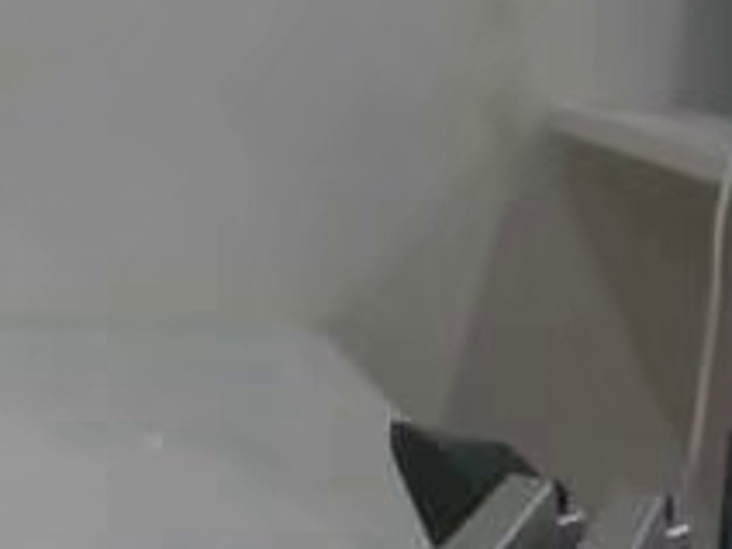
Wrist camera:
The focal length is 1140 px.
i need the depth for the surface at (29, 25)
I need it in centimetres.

Around 65.6cm

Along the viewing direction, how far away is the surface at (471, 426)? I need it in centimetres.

Around 82.3cm

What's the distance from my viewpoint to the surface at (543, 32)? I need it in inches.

Around 30.2in

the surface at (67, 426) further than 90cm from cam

Nope

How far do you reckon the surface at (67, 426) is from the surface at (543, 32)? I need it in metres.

Around 0.413m

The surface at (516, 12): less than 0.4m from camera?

Nope

